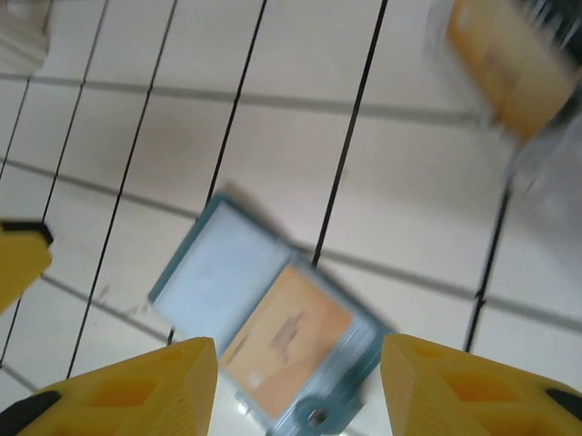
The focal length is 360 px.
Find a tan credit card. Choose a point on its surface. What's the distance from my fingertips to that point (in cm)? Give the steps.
Where the fingertips would meet: at (298, 354), depth: about 9.3 cm
Tan credit card: at (297, 322), depth: about 22.8 cm
Forward = object depth - fingertip depth = 22.8 - 9.3 = 13.5 cm
Right of the fingertips: about 0.2 cm
Down from the fingertips: about 3.0 cm
Total distance = sqrt(forward^2 + right^2 + down^2) = sqrt(13.5^2 + 0.2^2 + 3.0^2) = 13.8 cm
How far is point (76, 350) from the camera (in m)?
0.323
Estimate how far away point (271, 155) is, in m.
0.265
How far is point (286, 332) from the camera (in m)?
0.229
